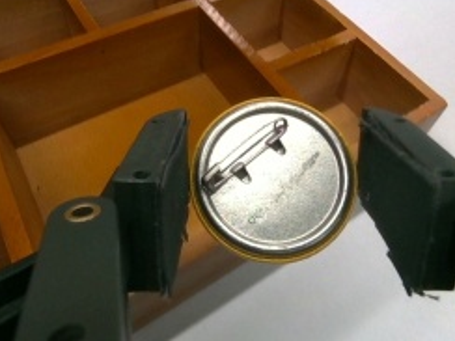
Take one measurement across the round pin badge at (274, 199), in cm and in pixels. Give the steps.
True size ≈ 3.7 cm
Edges: (274, 99), (274, 261)
Size in pixels = 261 − 99 = 162 px
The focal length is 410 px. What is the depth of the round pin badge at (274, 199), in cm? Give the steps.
Depth = focal length × true size / size in pixels = 410 × 3.7 / 162 = 9.4 cm
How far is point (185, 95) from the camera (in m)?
0.254
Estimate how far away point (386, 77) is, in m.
0.218
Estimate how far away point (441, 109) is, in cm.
19.6
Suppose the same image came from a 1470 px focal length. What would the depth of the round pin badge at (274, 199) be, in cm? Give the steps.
Depth = focal length × true size / size in pixels = 1470 × 3.7 / 162 = 33.6 cm
